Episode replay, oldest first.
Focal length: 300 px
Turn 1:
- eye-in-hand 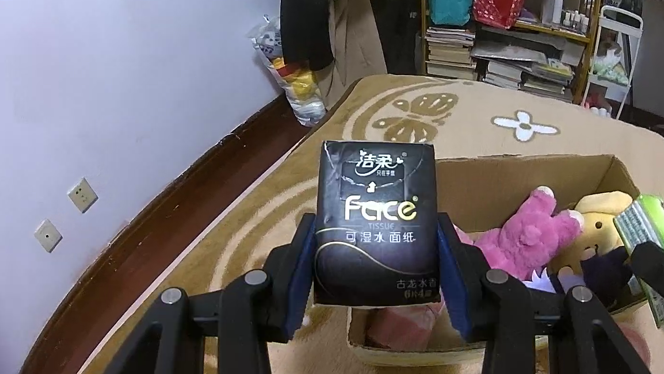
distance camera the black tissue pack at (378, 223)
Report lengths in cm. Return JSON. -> {"answer_cm": 10.4}
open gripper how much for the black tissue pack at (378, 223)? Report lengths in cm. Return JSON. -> {"answer_cm": 4.6}
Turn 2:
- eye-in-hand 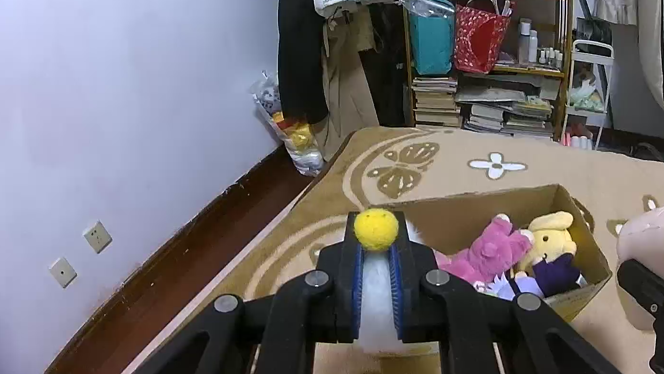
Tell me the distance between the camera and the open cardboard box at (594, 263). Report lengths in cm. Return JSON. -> {"answer_cm": 22.7}
